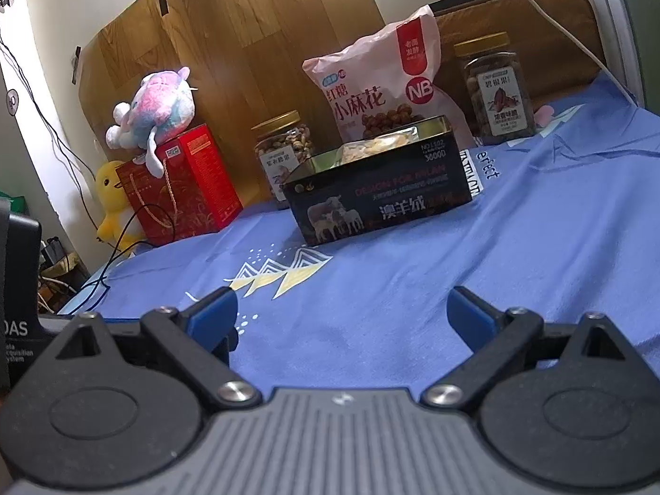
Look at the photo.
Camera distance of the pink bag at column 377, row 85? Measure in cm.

Its depth is about 53.9 cm.

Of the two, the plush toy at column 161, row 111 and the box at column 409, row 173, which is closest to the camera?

It looks like the box is nearer.

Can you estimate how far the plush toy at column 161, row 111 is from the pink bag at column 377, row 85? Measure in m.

Estimated: 0.383 m.

